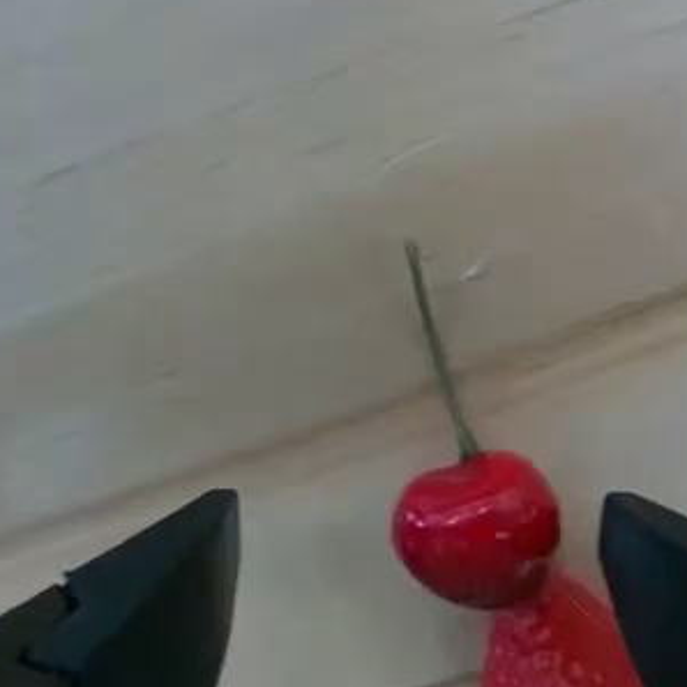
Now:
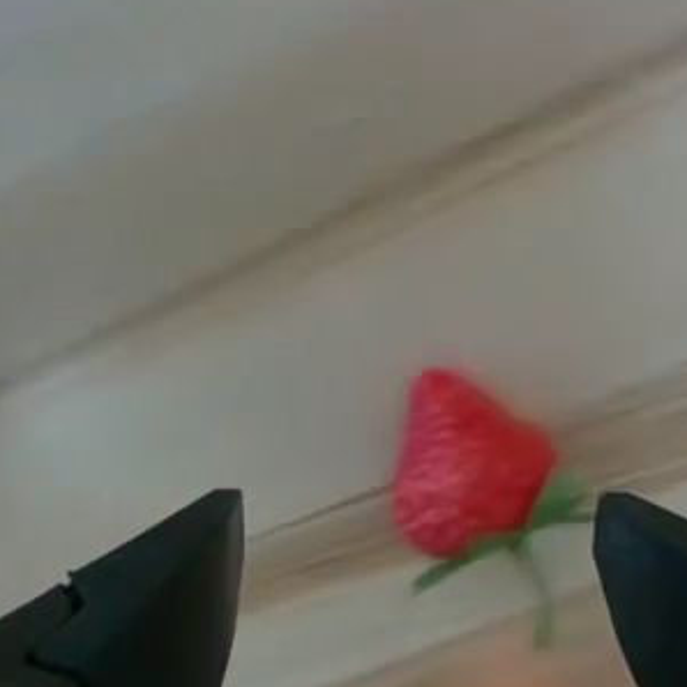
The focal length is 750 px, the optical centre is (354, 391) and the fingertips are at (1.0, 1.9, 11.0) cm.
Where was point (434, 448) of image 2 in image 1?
[528, 675]
